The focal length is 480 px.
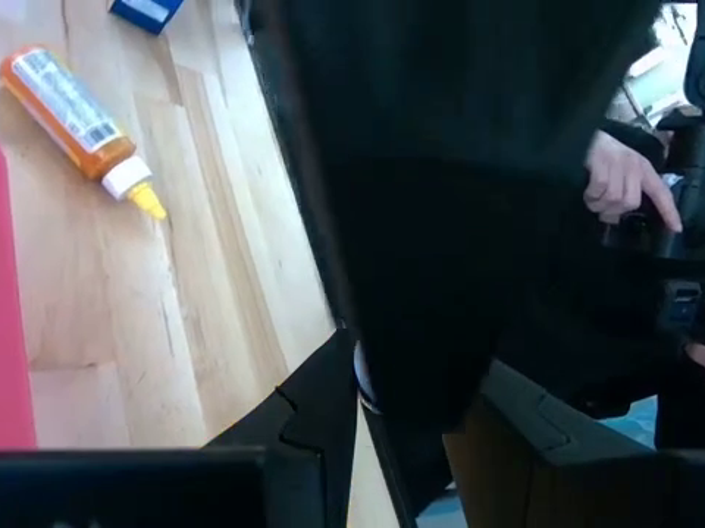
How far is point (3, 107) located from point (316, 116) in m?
0.325

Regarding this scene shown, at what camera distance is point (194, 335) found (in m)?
0.309

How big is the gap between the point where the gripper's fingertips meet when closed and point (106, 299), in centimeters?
22.8

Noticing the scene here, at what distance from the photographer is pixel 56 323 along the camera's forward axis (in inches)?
9.92

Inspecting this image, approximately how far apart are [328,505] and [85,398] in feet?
0.762

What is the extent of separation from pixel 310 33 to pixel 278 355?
329 millimetres

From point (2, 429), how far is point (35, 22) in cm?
28.2

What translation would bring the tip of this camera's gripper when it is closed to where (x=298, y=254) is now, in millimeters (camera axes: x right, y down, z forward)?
(-57, -28, 306)

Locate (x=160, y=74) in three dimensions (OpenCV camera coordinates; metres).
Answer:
(-0.157, -0.155, 0.388)

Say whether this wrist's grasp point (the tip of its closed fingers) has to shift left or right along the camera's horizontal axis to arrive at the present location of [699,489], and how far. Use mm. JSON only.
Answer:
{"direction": "right", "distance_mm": 16}

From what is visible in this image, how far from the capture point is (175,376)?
288 millimetres

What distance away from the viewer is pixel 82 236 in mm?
283

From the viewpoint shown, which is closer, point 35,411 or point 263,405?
point 263,405

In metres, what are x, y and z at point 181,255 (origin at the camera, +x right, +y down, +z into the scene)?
(-0.118, -0.006, 0.327)

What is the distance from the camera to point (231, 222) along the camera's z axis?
0.375 m

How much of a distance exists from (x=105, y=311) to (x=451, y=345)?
10.53 inches

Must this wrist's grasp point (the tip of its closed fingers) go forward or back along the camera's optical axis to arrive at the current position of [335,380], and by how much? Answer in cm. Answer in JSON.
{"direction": "back", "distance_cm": 3.0}

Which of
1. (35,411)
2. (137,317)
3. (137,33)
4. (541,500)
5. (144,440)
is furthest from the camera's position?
(137,33)

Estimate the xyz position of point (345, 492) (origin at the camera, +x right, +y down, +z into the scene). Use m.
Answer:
(-0.001, 0.040, 0.083)

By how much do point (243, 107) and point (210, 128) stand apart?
55 millimetres

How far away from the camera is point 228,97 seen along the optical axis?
1.434 feet

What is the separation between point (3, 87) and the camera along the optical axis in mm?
286

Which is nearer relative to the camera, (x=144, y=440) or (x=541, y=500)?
(x=541, y=500)

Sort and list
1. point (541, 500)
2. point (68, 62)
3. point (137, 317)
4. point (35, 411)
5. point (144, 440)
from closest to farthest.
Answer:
point (541, 500) → point (35, 411) → point (144, 440) → point (137, 317) → point (68, 62)

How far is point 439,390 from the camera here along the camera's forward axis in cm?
6.1

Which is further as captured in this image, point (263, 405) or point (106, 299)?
point (106, 299)

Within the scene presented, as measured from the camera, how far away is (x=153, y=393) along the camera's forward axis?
0.274 m
